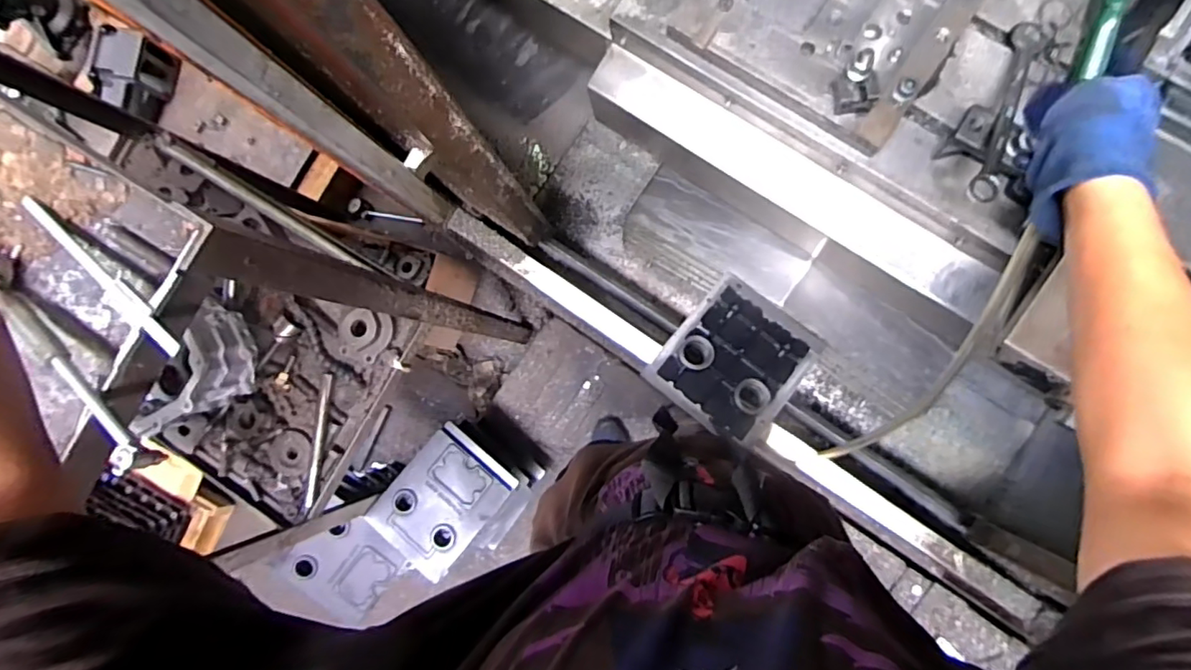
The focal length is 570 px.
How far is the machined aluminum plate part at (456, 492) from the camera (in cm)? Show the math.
Edge pixels: (396, 549), (490, 455)
Physical size across the line of sight ≈ 29.2 cm
Size in pixels = √((490 - 396)² + (549 - 455)²) = 133 px
Distance = focal length × physical size / size in pixels = 570 × 29.2 / 133 = 125.1 cm
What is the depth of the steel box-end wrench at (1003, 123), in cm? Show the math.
Edge pixels: (1033, 22), (985, 202)
Physical size across the line of sight ≈ 23.6 cm
Size in pixels = √((1033 - 985)² + (202 - 22)²) = 186 px
Distance = focal length × physical size / size in pixels = 570 × 23.6 / 186 = 72.3 cm
